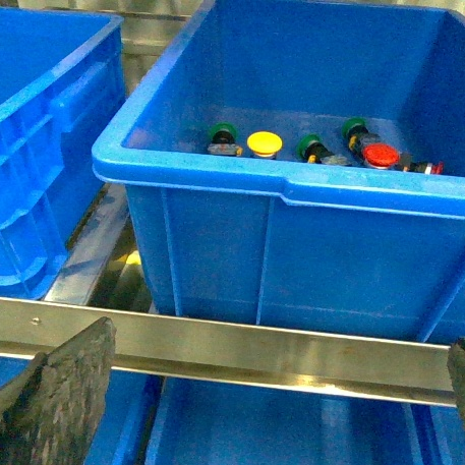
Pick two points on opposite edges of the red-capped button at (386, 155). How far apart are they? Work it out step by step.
True size: about 4.7 cm
Edges: (362, 155), (399, 155)
Apparent size = 399 - 362 = 37 px
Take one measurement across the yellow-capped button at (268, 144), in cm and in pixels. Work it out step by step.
True size: about 4.6 cm
Edges: (247, 144), (282, 144)
Apparent size = 282 - 247 = 35 px
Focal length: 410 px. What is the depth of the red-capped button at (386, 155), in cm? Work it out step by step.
Distance from the camera = focal length * true size / apparent size = 410 * 4.7 / 37 = 52.1 cm
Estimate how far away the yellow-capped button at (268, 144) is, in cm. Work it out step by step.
Distance from the camera = focal length * true size / apparent size = 410 * 4.6 / 35 = 53.9 cm
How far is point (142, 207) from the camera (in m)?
0.258
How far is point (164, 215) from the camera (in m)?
0.258
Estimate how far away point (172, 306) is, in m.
0.336
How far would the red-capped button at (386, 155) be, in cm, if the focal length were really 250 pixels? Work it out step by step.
Distance from the camera = focal length * true size / apparent size = 250 * 4.7 / 37 = 31.8 cm
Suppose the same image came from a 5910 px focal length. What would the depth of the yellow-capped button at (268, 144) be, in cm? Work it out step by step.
Distance from the camera = focal length * true size / apparent size = 5910 * 4.6 / 35 = 776.7 cm
